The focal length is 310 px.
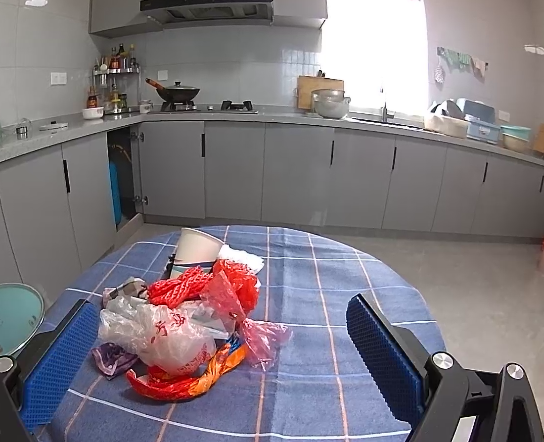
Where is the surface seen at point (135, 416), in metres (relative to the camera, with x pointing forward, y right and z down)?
(0.238, -0.126, 0.199)

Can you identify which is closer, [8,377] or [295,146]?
[8,377]

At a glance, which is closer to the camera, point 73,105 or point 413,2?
point 73,105

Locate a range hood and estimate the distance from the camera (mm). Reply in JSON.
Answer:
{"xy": [205, 7], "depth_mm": 1697}

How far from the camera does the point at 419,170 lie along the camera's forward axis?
1.91 metres

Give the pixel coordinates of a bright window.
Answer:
(374, 47)

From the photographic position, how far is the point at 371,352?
0.299ft

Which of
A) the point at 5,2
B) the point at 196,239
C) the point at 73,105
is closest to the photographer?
the point at 196,239

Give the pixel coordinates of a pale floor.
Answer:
[494,279]

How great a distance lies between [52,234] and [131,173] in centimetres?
98.5

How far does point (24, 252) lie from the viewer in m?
0.85

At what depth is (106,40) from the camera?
198.6cm

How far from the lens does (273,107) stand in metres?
2.29

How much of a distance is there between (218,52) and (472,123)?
6.921 ft

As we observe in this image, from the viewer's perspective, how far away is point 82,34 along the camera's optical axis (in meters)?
1.65

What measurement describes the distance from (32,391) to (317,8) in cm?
225.5

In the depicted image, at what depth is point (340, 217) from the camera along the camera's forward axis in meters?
2.06

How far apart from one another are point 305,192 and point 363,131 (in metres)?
0.55

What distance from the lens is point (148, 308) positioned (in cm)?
29.0

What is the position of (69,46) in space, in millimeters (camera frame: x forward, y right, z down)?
(1535, -1370, -1250)
